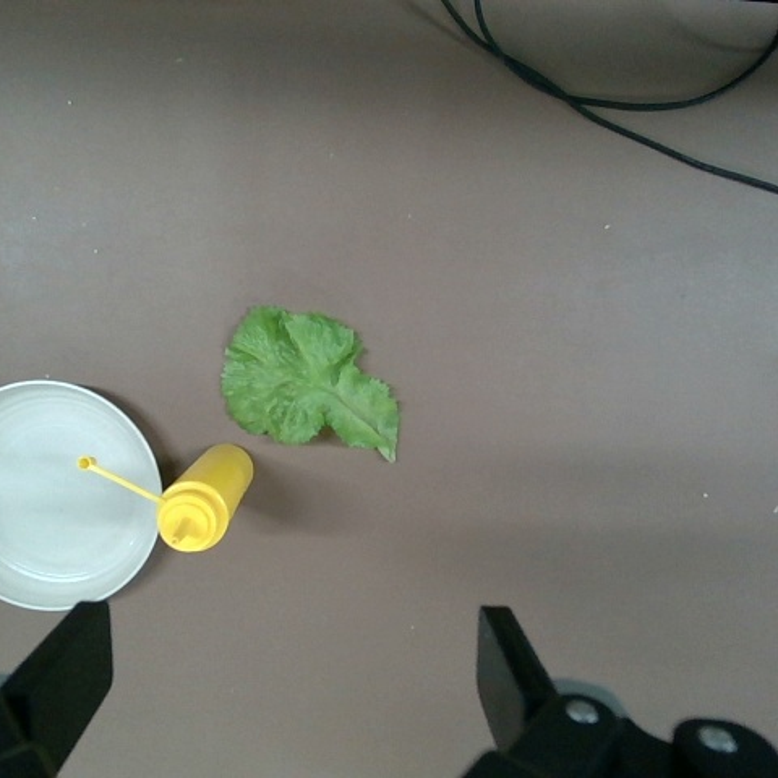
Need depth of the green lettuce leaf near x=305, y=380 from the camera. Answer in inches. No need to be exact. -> It's 21 inches away.
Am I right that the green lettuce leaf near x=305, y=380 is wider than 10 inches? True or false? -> False
